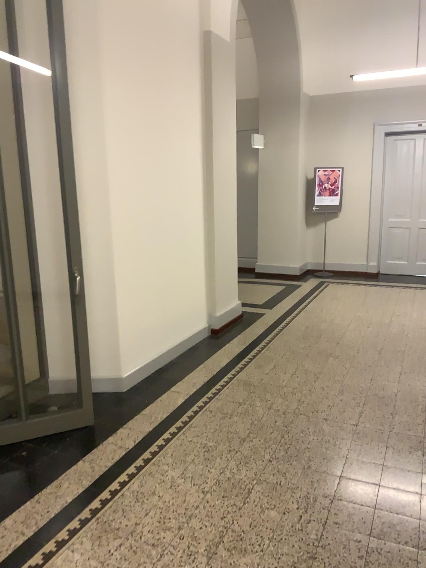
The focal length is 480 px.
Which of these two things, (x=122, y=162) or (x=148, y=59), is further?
(x=148, y=59)

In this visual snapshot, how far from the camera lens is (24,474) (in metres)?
2.58

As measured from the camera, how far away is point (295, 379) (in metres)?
3.79

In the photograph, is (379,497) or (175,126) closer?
(379,497)

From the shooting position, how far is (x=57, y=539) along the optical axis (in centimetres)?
213

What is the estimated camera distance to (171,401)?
3.42 m

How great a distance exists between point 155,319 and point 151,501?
189 centimetres

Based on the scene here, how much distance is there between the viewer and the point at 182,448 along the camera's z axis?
2.84 metres

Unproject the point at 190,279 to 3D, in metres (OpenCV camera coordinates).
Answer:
(-0.21, 0.02, 4.73)

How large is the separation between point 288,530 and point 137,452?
1003 millimetres

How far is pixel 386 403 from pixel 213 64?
3.52 m

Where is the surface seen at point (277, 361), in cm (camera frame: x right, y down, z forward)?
(57, 74, 417)

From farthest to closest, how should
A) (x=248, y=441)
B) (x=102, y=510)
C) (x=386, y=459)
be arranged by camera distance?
(x=248, y=441) → (x=386, y=459) → (x=102, y=510)

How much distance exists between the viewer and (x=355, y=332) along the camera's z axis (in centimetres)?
488

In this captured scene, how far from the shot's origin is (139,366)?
3.92 metres

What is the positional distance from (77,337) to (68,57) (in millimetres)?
1862

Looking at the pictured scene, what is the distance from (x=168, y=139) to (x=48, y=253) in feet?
5.16

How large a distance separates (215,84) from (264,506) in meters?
3.92

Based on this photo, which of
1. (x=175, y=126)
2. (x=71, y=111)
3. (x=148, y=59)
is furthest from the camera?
(x=175, y=126)

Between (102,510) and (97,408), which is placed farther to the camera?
(97,408)

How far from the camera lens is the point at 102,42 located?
3.25 meters

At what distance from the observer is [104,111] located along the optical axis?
335 cm

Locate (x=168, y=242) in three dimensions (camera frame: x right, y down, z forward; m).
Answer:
(-0.39, -0.32, 4.25)
